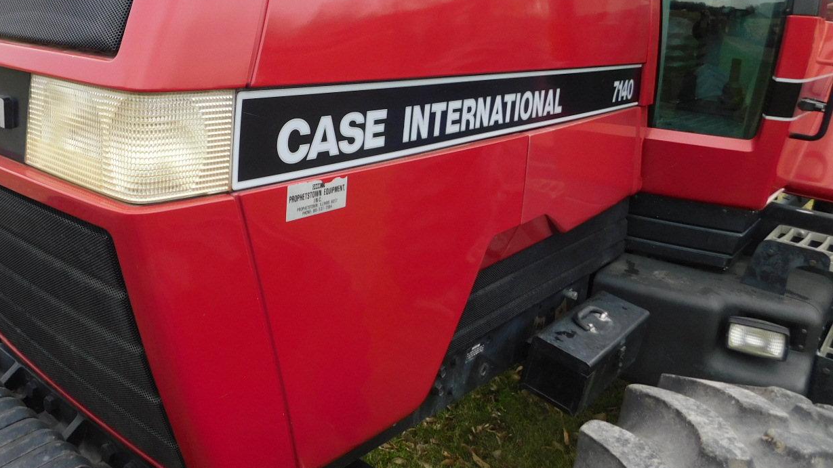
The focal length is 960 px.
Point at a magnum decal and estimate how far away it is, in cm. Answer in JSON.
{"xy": [409, 116], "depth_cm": 225.8}
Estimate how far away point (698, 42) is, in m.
3.254
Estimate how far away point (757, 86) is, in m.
3.225
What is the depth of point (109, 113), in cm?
189.7
